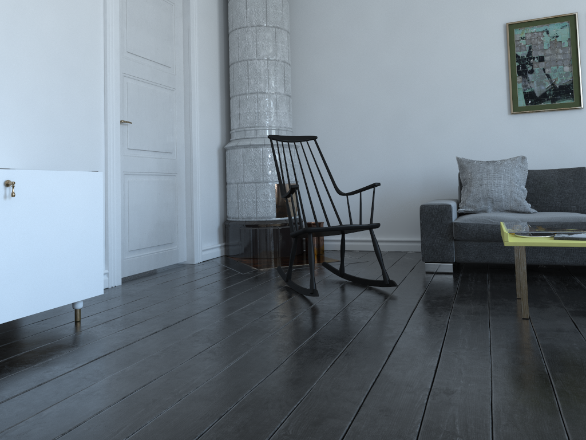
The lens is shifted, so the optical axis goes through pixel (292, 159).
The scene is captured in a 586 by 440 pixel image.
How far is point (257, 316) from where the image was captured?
97.1 inches

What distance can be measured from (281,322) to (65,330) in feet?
3.25

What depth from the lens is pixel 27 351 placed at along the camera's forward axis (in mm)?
2015

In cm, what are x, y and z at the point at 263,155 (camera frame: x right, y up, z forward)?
(-27, 4, 457)

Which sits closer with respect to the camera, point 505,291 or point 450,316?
point 450,316

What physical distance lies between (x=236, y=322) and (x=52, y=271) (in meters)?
0.86

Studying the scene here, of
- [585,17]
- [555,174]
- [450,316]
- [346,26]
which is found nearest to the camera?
[450,316]

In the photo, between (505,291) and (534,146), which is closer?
(505,291)

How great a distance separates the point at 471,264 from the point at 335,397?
2647 mm

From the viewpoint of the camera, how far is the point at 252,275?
11.9ft

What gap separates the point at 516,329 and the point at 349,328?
70 cm

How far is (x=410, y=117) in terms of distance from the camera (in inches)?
187

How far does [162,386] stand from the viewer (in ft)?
5.29

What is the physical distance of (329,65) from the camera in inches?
199

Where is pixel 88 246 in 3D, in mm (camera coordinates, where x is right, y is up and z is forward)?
(-991, -420, 2441)

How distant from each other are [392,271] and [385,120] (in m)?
1.68

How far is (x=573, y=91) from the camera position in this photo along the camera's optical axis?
14.0 feet

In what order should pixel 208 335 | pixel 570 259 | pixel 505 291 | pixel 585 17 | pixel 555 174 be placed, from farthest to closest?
pixel 585 17
pixel 555 174
pixel 570 259
pixel 505 291
pixel 208 335

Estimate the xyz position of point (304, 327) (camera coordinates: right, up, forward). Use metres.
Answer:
(0.05, -0.75, 2.24)

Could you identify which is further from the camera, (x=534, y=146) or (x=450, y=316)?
(x=534, y=146)

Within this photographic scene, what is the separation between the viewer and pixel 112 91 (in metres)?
3.43

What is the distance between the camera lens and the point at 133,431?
1314mm

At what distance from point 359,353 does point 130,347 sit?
918 mm
